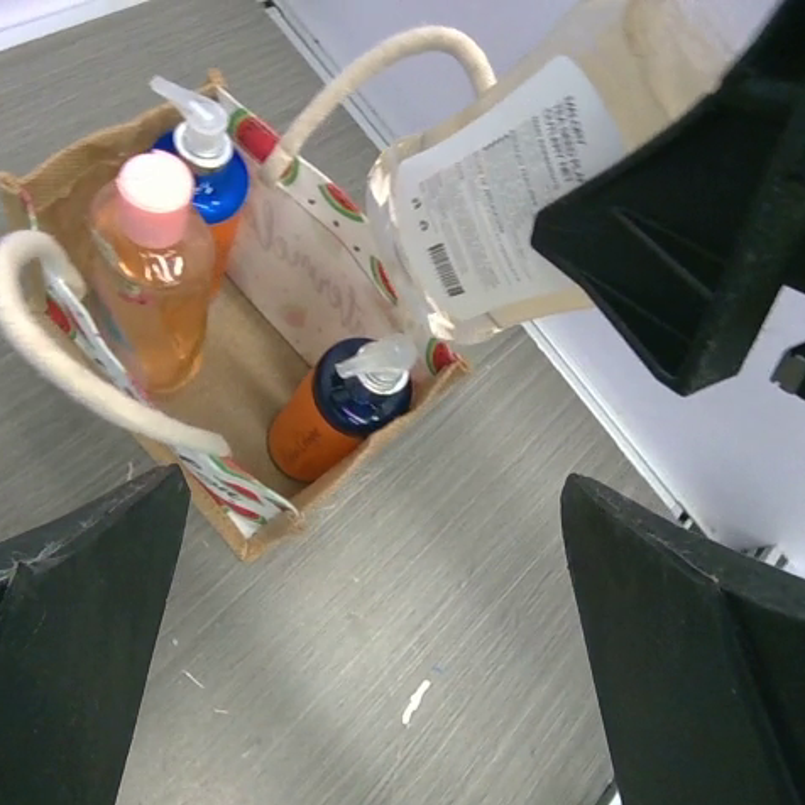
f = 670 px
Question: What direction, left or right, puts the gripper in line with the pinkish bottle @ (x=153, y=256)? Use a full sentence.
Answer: Relative to the end effector, the pinkish bottle @ (x=153, y=256) falls on the left.

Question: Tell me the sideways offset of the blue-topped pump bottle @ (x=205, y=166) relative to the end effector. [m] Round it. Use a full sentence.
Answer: I need to move sideways to line up with the blue-topped pump bottle @ (x=205, y=166), and the move is 0.09m to the left.

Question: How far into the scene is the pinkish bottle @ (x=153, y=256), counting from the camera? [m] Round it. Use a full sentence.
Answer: From the lens, the pinkish bottle @ (x=153, y=256) is about 0.29m away.

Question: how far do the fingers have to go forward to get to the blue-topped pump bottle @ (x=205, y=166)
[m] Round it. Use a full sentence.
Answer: The fingertips would come level with the blue-topped pump bottle @ (x=205, y=166) after a forward move of 0.22m.

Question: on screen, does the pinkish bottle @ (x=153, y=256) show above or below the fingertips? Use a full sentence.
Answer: The pinkish bottle @ (x=153, y=256) appears above the fingertips in the picture.

